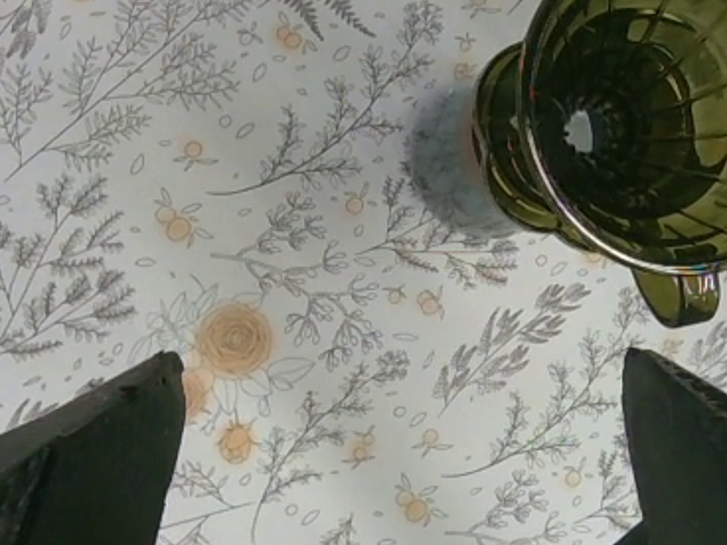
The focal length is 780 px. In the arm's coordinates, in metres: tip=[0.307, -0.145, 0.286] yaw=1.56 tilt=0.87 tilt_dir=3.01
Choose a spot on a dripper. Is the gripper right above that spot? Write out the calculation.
Dripper: at (680, 109)
Spot straight below the gripper: (331, 304)
Error right in the image ≈ 0.123 m
Error up in the image ≈ 0.079 m
Image right, in the arm's axes = (cos(yaw), sin(yaw)) = (cos(1.56), sin(1.56)) = (0.011, 1.000)
Image up, in the arm's axes = (-sin(yaw), cos(yaw)) = (-1.000, 0.011)
Move = error right × image right + error up × image up = 0.123 × (0.011, 1.000) + 0.079 × (-1.000, 0.011) = (-0.078, 0.124) m
New position = tip + move = (0.307, -0.145) + (-0.078, 0.124) = (0.229, -0.021) m
Distance to move = √((-0.078)² + 0.124²) = 0.146 m
Lined up (within 0.02 m)? 0.146 ≥ 0.02, so no
